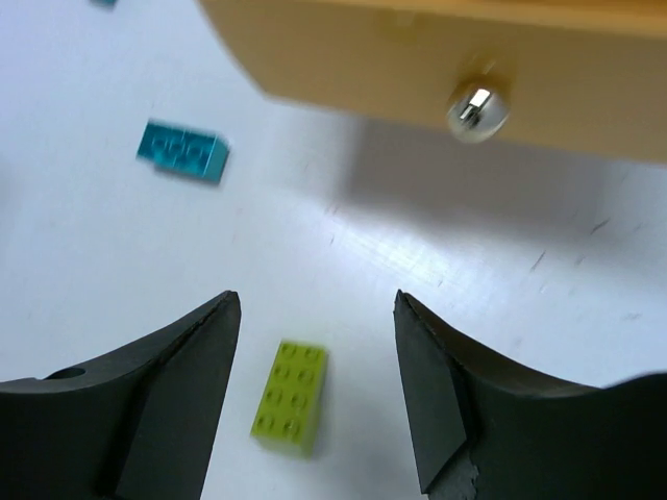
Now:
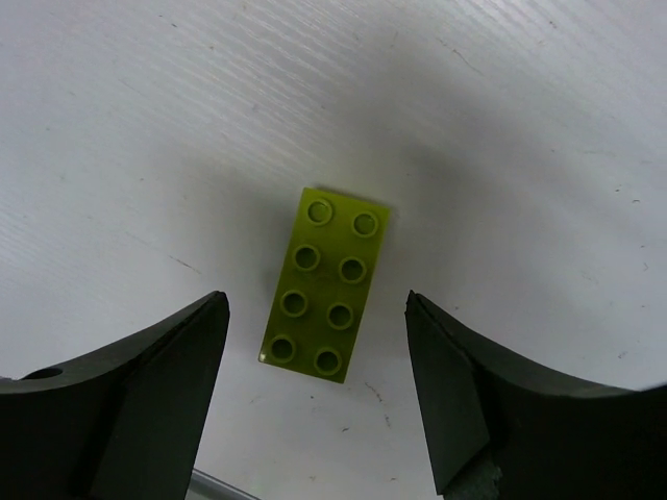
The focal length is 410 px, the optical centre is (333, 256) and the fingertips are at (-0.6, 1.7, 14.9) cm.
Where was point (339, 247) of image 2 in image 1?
[297, 365]
